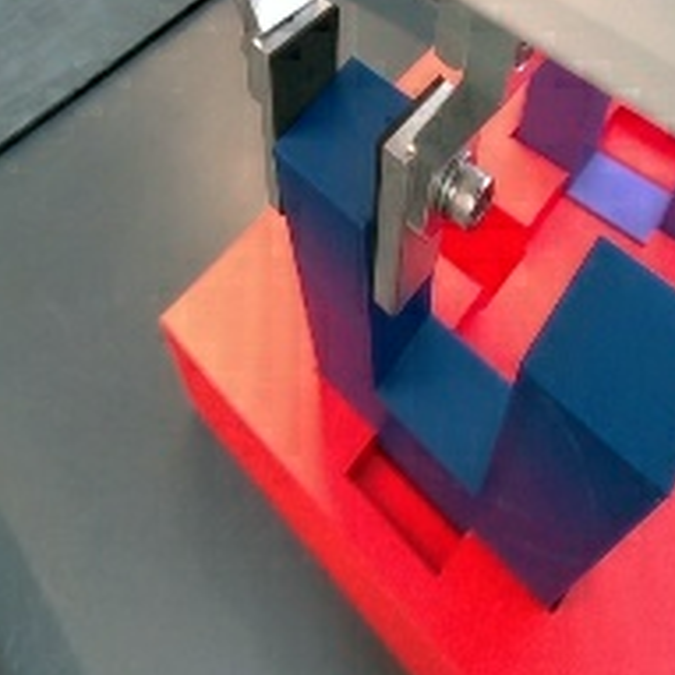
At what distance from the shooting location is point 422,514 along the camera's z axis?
0.20m

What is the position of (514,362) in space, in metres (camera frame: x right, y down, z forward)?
(0.069, 0.007, 0.219)

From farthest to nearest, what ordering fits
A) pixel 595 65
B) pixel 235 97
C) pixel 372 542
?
pixel 235 97
pixel 372 542
pixel 595 65

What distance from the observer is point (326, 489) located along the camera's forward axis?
0.19 meters

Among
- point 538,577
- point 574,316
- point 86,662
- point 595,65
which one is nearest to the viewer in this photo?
point 595,65

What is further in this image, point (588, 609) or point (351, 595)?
point (351, 595)

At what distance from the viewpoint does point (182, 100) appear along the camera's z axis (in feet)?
1.25

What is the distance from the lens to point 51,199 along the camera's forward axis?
34.4 cm

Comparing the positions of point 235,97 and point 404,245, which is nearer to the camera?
point 404,245

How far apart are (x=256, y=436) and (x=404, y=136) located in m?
0.12

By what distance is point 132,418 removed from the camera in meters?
0.27

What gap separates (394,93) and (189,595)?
0.17 m

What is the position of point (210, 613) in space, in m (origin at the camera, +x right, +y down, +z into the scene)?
(-0.053, 0.087, 0.228)

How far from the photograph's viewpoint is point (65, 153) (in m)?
0.36

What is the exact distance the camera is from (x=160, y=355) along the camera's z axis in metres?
0.29

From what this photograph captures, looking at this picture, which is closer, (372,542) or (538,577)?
(538,577)

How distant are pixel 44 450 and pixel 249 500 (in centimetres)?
10.6

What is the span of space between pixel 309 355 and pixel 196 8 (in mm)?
311

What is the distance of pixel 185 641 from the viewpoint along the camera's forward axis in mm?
223

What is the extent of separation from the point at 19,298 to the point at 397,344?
23.9cm

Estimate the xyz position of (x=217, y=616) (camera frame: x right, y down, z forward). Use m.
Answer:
(-0.050, 0.087, 0.227)

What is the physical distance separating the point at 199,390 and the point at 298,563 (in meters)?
0.07

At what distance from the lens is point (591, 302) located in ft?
0.37
